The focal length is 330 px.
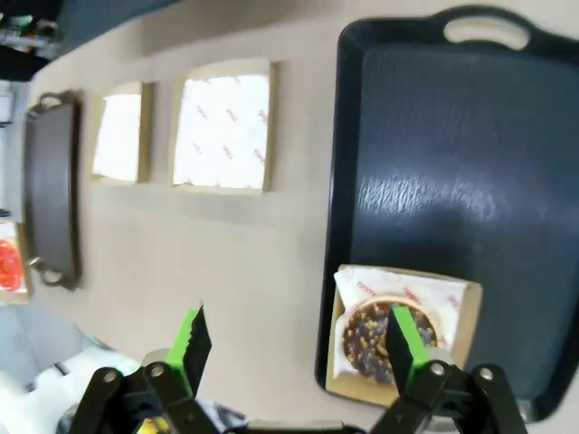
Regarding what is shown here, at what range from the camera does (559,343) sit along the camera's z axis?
244 millimetres

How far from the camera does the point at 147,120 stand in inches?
16.19

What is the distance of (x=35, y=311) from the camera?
8.511 ft

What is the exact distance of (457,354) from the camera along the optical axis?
0.266 m

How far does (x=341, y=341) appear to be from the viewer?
310 millimetres

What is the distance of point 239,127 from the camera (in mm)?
360

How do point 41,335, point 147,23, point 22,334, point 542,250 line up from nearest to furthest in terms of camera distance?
1. point 542,250
2. point 147,23
3. point 41,335
4. point 22,334

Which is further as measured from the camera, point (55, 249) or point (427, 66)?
point (55, 249)

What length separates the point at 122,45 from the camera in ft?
1.438

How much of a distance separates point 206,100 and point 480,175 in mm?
318

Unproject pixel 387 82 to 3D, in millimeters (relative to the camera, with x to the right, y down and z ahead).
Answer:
(93, -136, 286)

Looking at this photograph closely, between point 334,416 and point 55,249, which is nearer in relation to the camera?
point 334,416

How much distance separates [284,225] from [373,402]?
0.712 feet

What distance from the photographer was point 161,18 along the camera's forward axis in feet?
1.302

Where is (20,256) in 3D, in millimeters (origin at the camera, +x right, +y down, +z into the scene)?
(-432, 52, 397)

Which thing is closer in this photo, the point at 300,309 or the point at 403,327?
the point at 403,327

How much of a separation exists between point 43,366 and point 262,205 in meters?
4.101

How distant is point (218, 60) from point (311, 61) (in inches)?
4.89

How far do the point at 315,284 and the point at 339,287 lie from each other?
60 millimetres

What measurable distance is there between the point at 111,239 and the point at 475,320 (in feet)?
1.714

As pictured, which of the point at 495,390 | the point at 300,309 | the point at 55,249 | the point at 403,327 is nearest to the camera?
the point at 495,390

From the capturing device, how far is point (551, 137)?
0.748 feet

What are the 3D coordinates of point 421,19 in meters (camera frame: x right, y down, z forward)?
(0.120, -0.187, 0.243)
